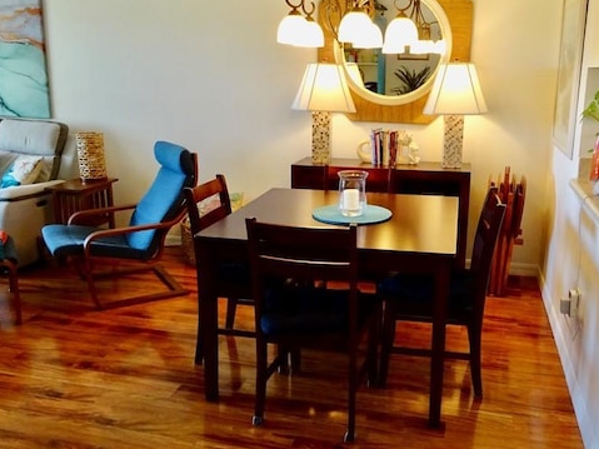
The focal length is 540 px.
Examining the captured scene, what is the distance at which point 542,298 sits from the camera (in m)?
3.38

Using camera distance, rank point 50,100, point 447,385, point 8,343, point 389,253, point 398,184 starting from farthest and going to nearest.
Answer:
point 50,100, point 398,184, point 8,343, point 447,385, point 389,253

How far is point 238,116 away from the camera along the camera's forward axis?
13.5 feet

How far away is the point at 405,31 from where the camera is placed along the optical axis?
2163 mm

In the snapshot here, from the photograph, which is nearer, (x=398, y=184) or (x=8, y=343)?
(x=8, y=343)

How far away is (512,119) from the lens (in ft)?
11.8

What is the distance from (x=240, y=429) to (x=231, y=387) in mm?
317

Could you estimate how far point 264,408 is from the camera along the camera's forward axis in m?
2.30

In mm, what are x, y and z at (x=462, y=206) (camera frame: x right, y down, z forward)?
(1025, -111, 3367)

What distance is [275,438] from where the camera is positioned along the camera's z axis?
2.14 meters

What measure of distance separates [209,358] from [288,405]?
39cm

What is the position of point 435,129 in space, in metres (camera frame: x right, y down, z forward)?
(0.96, -0.67, 3.74)

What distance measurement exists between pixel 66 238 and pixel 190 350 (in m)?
1.18

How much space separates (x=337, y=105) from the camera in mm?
3566

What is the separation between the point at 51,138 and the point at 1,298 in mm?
1342

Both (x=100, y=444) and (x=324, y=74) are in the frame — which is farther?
(x=324, y=74)

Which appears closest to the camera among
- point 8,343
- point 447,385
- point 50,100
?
point 447,385

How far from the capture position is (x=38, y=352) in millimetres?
2852

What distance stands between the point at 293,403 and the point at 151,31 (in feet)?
9.99

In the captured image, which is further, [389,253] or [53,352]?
[53,352]

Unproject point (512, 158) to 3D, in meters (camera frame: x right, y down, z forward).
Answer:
(1.46, -0.46, 3.65)

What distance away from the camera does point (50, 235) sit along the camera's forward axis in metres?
3.47

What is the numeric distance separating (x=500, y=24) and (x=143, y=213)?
8.77 ft
